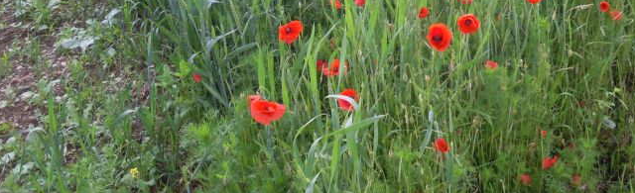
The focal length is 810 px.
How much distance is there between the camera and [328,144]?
1.92 m

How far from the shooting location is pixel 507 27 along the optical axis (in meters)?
2.31

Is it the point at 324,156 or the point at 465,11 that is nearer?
the point at 324,156

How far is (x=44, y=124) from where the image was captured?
2643 mm

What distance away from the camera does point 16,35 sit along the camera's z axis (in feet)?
10.5

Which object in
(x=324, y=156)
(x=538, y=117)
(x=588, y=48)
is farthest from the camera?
(x=588, y=48)

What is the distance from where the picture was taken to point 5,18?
10.9ft

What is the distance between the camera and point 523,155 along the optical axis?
2.12 meters

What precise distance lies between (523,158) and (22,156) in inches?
52.8

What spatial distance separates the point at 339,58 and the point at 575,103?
2.47 ft

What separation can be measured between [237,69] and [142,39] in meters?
0.57

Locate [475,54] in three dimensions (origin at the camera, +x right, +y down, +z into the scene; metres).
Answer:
(0.42, -0.11, 2.10)

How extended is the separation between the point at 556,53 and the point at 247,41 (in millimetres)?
975

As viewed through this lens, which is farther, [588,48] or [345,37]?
[588,48]

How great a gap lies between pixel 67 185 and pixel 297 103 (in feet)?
2.38

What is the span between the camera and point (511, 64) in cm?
224

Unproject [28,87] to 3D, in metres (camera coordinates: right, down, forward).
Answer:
(-1.00, -0.03, 2.88)

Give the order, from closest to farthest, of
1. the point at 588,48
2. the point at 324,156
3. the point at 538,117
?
the point at 324,156 < the point at 538,117 < the point at 588,48

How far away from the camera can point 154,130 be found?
246 cm

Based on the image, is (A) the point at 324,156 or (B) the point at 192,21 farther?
(B) the point at 192,21

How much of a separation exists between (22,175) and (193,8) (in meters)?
0.71

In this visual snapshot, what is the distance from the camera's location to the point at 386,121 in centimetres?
207

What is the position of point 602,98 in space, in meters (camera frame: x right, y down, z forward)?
(0.86, 0.01, 2.37)
